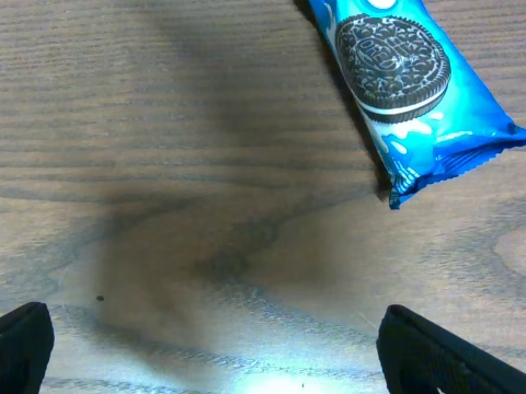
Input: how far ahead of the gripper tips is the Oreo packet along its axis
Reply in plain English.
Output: Looks like 2.2 inches.
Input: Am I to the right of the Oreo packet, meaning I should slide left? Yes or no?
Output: No
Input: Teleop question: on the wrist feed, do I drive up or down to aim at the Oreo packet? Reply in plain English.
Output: Needs to go up.
